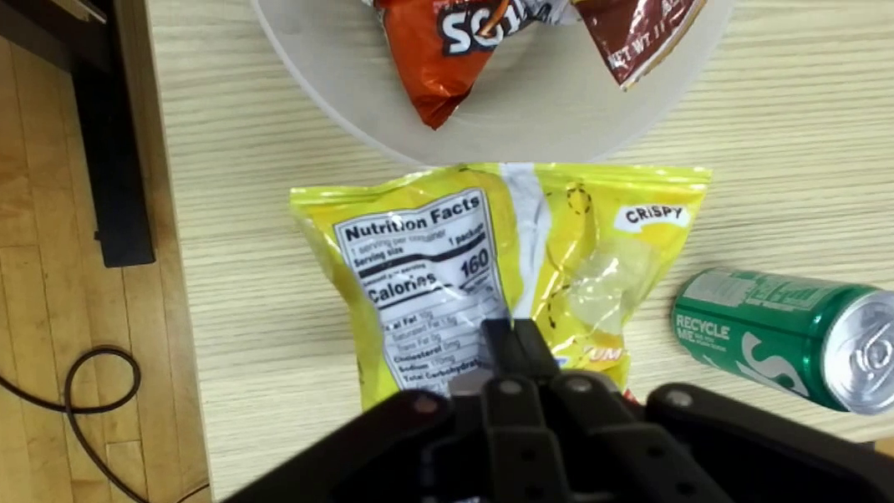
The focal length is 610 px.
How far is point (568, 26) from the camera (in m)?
0.31
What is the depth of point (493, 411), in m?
0.12
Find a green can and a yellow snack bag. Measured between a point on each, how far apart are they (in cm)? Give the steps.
Green can: pixel (769, 326), depth ≈ 28.8 cm
Yellow snack bag: pixel (435, 251), depth ≈ 16.2 cm
Offset across the image ≈ 16.7 cm
Depth offset = 28.8 − 16.2 = 12.6 cm
Distance = √(offset across the image² + depth offset²) = √(16.7² + 12.6²) = 20.9 cm
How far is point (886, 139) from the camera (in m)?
0.36
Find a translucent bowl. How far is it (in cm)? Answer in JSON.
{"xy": [510, 138], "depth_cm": 30.6}
